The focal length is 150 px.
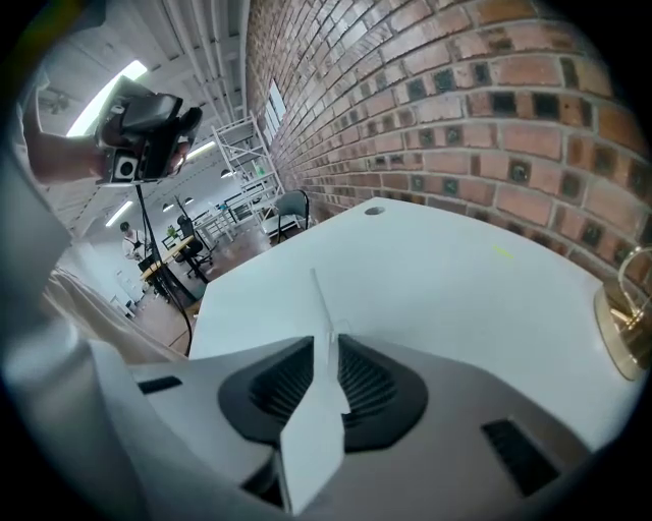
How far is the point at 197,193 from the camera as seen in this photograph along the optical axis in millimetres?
3576

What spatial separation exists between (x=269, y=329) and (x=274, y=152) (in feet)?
7.340

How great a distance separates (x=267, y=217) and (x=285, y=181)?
4.728 ft

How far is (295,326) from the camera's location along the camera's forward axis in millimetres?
204

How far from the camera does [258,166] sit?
2.055m

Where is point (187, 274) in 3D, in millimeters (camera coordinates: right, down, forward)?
(-2993, 330, 2702)

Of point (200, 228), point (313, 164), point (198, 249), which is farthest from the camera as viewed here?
point (200, 228)

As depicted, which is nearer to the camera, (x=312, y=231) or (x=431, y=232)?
(x=431, y=232)

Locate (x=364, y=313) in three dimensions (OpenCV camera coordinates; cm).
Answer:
(5.2, 7.1, 19.0)

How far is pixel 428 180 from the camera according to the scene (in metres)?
0.341

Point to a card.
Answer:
(312, 432)

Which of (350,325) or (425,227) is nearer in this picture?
(350,325)

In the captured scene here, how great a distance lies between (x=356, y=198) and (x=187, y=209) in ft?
17.013

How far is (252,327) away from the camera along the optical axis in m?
0.222

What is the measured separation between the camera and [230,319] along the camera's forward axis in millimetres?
247

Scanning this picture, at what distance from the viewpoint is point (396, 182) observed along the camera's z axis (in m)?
0.446

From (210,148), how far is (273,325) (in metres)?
4.917

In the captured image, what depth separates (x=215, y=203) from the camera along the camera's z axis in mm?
4071
